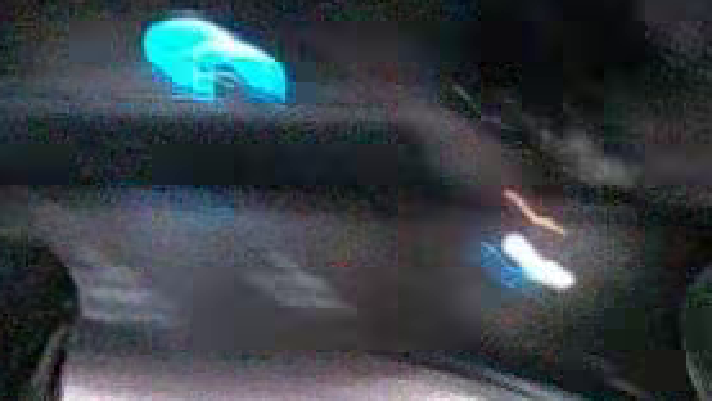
- Please report the distance between the lens and the blue light at x=199, y=57. [cm] No need to be exact. Reply in plain English.
- The camera is 45 cm from the blue light at x=199, y=57.
- How long is the blue light at x=199, y=57, measured along its longest visible side? [cm] No need to be exact. Reply in plain English.
- It's 6 cm long.
- the blue light at x=199, y=57, width
[cm] No need to be exact. Reply in plain English.
- roughly 3 cm
